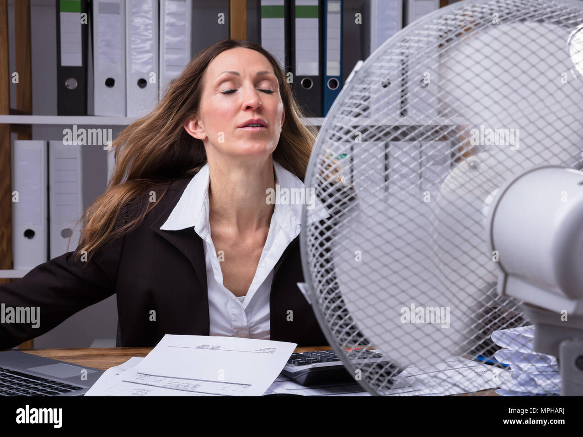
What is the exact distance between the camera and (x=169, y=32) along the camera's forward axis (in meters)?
1.62

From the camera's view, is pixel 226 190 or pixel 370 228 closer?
pixel 370 228

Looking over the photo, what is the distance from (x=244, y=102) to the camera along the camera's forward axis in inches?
42.9

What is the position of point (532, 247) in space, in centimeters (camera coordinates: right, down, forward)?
(22, 3, 46)

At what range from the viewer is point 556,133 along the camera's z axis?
1.80 ft

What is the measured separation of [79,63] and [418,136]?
1.39m

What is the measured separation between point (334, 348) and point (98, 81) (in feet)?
4.65

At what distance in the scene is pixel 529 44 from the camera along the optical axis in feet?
1.79

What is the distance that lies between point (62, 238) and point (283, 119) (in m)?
0.84

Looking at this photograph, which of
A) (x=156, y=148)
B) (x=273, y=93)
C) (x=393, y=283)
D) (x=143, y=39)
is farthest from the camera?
(x=143, y=39)

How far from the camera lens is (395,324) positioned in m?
0.53

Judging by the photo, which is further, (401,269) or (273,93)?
(273,93)

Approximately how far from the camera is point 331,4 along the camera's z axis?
1647mm

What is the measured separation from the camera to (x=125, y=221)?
1.25 metres

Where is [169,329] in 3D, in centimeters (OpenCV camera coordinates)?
(-28, 25, 116)

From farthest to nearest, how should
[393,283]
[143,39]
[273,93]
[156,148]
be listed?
[143,39] > [156,148] > [273,93] > [393,283]

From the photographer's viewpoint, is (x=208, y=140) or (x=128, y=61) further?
(x=128, y=61)

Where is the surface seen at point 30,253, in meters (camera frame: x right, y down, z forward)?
(-0.83, 0.11, 1.64)

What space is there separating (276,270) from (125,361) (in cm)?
43

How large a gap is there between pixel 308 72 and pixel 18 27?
979mm

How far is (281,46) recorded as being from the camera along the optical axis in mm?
1653

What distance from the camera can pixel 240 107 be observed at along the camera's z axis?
110 cm
